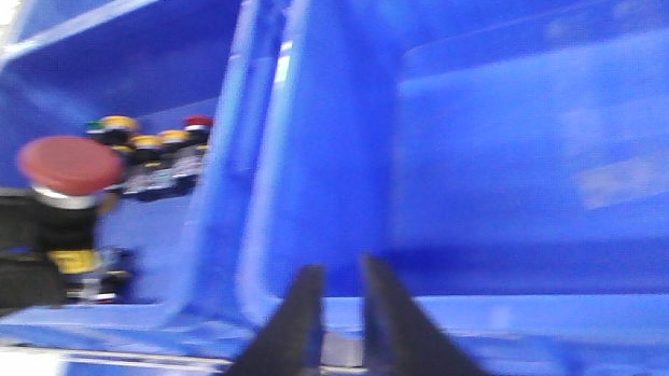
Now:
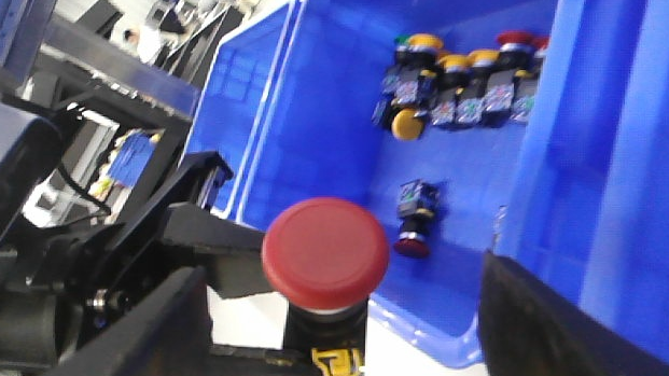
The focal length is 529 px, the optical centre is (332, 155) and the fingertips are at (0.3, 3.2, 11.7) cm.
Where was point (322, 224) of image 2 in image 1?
[68, 149]
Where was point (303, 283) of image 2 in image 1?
[56, 175]
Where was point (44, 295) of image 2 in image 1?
out of view
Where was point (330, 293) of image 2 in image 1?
[75, 182]
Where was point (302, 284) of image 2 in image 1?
[55, 176]
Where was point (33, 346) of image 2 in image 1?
out of view
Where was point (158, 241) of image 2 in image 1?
out of view
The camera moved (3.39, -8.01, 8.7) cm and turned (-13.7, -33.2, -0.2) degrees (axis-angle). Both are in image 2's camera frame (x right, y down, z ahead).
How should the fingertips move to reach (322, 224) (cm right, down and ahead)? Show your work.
Same point in image 1: (68, 149)
Lens distortion: small
With the camera's turn undone = (68, 149) rotated by (13.7, 33.2, 0.2) degrees = (393, 23)
Parallax in y = 23 - 224 = -201 px
Pixels from centre = 23 - 155 = -132 px
Depth = (focal length * move down - pixels from centre * move ahead) / parallax = (529 * (-8.01) - (-132) * 8.7) / (-201) = (-4237.29 - (-1148.4)) / (-201) = -3088.89 / (-201) = 15.4 cm
Right of the camera = (x - centre x) * depth / focal length = (322 - 332) * 15.4 / 529 = -0.3 cm
Down from the camera = (y - centre y) * depth / focal length = (224 - 155) * 15.4 / 529 = 2.0 cm
From the fingertips = (right, down, depth) - fingertips = (-0.3, 2.0, 15.4) - (0.3, 3.2, 11.7) = (-0.6, -1.2, 3.7) cm
Between the fingers? no
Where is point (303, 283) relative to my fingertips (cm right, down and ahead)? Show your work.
Same point in image 1: (56, 175)
Lens distortion: small
With the camera's turn undone = (56, 175) rotated by (13.7, 33.2, 0.2) degrees = (384, 48)
Parallax in y = 48 - 283 = -235 px
Pixels from centre = 48 - 155 = -107 px
Depth = (focal length * move down - pixels from centre * move ahead) / parallax = (529 * (-8.01) - (-107) * 8.7) / (-235) = (-4237.29 - (-930.9)) / (-235) = -3306.39 / (-235) = 14.1 cm
Right of the camera = (x - centre x) * depth / focal length = (303 - 332) * 14.1 / 529 = -0.8 cm
Down from the camera = (y - centre y) * depth / focal length = (283 - 155) * 14.1 / 529 = 3.4 cm
From the fingertips = (right, down, depth) - fingertips = (-0.8, 3.4, 14.1) - (0.3, 3.2, 11.7) = (-1.1, 0.2, 2.4) cm
Between the fingers? no
